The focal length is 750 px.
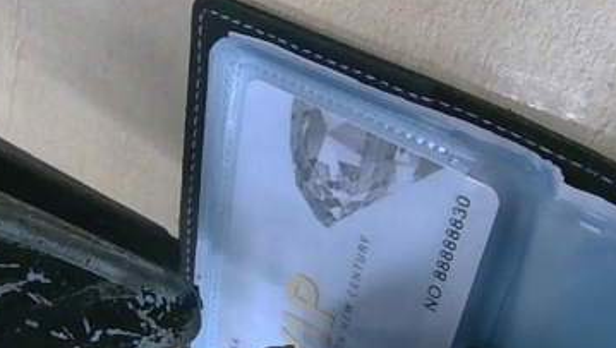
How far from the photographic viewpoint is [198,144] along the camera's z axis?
170 mm

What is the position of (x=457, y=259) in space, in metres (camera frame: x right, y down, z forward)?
(0.026, 0.015, 0.129)

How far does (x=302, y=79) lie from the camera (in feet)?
0.47

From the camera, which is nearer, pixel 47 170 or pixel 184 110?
pixel 47 170

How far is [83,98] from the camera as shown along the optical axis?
8.14 inches

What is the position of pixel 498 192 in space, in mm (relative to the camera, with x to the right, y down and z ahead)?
(32, 3, 121)

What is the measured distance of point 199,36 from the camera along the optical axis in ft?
0.55

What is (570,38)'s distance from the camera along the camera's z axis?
0.385 ft

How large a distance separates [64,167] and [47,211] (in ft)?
0.28

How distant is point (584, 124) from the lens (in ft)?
0.39

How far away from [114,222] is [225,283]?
0.03m

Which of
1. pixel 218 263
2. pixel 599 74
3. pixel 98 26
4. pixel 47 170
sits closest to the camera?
pixel 599 74

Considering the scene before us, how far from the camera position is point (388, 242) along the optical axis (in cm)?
13.7

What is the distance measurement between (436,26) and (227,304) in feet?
0.26

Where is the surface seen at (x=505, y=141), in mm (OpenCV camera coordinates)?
(33, -5, 124)

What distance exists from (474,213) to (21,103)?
15.3 cm

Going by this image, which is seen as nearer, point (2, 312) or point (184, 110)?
point (2, 312)

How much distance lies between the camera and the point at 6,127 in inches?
9.32

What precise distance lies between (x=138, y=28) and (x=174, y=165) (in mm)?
33

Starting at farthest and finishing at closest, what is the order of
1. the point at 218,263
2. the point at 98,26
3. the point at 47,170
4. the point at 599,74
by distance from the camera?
the point at 98,26 → the point at 218,263 → the point at 47,170 → the point at 599,74

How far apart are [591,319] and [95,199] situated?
95 millimetres

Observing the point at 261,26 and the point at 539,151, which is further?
the point at 261,26

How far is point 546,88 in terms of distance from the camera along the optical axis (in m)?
0.12
